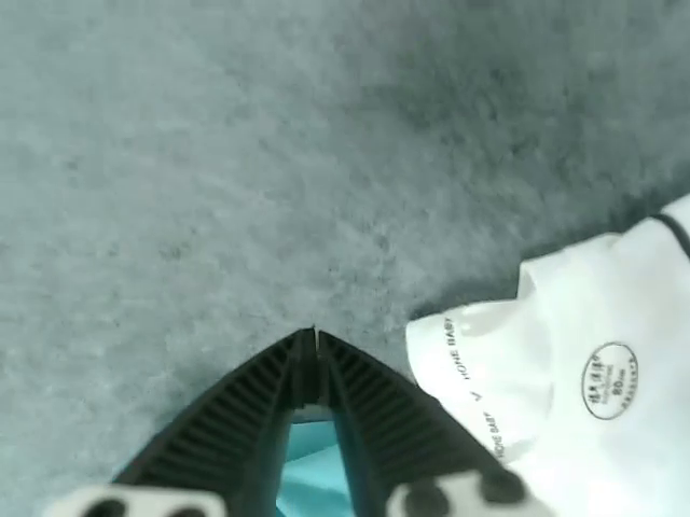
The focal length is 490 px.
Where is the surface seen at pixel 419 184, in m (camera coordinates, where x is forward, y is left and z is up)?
(0.221, -0.035, 0.034)

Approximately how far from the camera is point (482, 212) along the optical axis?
0.710ft

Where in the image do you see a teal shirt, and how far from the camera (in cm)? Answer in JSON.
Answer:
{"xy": [313, 463], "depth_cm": 21.4}

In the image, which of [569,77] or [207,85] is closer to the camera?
[569,77]

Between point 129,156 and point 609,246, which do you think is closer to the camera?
point 609,246

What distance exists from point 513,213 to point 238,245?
0.13m

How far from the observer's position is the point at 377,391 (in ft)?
0.34

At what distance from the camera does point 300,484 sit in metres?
0.21

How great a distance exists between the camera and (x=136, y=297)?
0.26 meters

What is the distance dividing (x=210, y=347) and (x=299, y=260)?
0.226 feet

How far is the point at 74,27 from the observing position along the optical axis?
0.25 meters

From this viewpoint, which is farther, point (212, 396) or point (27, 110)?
point (27, 110)

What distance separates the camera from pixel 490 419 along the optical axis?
199 mm

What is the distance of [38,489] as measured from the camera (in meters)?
0.30

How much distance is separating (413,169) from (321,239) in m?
0.05

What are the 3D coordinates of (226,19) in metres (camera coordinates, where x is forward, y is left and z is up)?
(0.233, 0.055, 0.115)

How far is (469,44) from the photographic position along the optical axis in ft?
0.69
